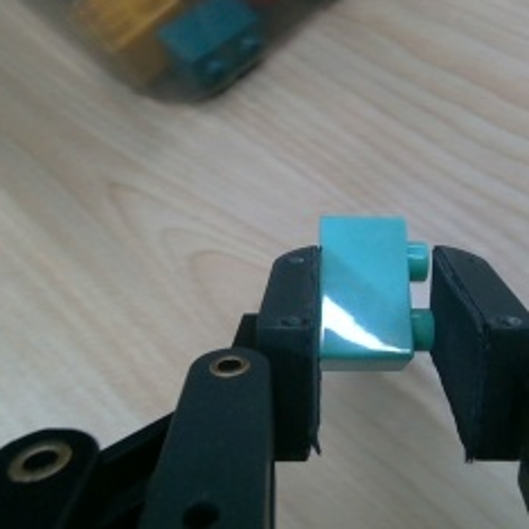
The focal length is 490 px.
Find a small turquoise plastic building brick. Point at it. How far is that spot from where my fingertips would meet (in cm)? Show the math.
Where the fingertips would meet: pixel (375, 287), depth ≈ 11.2 cm
Small turquoise plastic building brick: pixel (374, 332), depth ≈ 9.0 cm
Forward = object depth - fingertip depth = 9.0 - 11.2 = -2.2 cm
Right of the fingertips ≈ -0.2 cm
Down from the fingertips ≈ 0.7 cm
Straight-line distance = √(forward² + right² + down²) = √((-2.2)² + (-0.2)² + 0.7²) = 2.3 cm
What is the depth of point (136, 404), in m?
0.14
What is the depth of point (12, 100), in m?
0.20
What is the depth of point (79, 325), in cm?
15.5
